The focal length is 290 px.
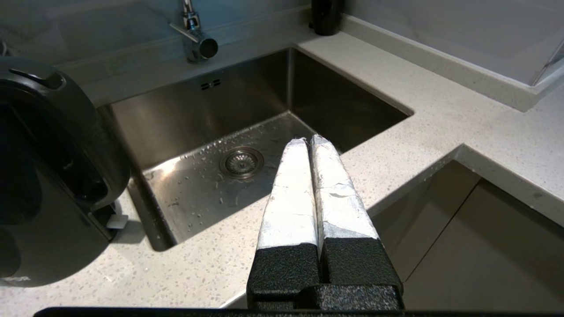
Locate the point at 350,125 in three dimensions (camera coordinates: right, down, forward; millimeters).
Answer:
(165, -88, 700)

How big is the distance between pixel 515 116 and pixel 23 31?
2.987 ft

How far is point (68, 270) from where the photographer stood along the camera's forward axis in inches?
12.12

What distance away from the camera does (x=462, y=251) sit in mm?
612

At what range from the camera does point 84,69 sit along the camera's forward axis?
0.584 metres

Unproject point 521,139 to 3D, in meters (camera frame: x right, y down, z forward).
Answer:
(0.410, -0.037, 0.488)

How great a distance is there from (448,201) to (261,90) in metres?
0.520

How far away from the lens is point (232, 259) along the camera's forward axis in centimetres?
33.0

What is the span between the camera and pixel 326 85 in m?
0.712

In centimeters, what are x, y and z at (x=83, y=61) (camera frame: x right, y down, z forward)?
(-40.7, -20.4, 57.9)

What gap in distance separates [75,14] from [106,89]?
140 mm

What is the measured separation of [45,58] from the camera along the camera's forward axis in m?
0.544

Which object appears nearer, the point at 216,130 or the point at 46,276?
the point at 46,276

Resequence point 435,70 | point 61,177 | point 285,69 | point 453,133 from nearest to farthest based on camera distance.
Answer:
point 61,177, point 453,133, point 435,70, point 285,69

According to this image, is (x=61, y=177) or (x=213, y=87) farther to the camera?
(x=213, y=87)

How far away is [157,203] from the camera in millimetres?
644

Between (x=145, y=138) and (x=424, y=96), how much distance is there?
0.609 m

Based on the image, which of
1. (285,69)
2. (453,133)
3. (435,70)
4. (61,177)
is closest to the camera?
(61,177)

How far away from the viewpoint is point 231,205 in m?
0.653

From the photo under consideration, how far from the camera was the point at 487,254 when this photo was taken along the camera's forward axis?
56.6cm

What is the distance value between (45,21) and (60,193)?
43.9cm

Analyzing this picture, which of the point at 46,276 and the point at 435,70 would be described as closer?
the point at 46,276

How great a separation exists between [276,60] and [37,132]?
0.605 meters
